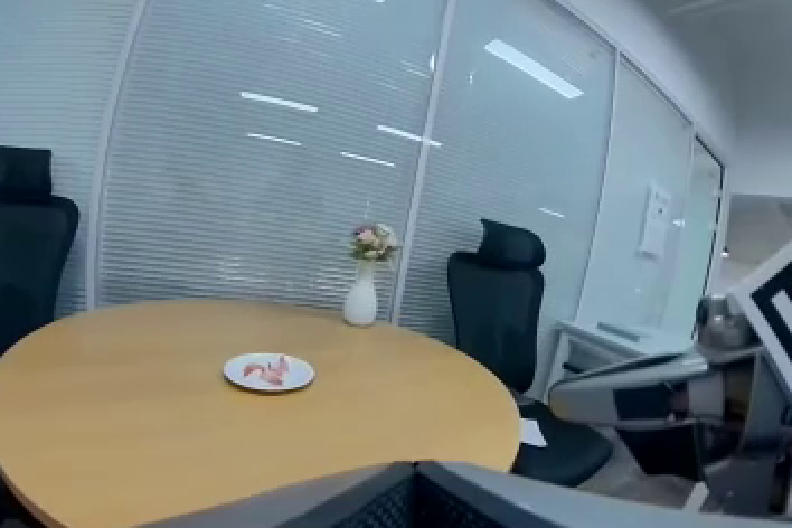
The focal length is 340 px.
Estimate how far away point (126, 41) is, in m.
0.769
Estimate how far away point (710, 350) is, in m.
0.166
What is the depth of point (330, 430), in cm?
42.9
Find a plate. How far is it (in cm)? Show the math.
Location: (267, 370)
Edges: (224, 373), (314, 373)
Size in pixels = 314 - 224 = 90 px
Real size ≈ 15.1 cm
Distance from the camera = focal length · real size / size in pixels = 340 · 15.1 / 90 = 57.0 cm
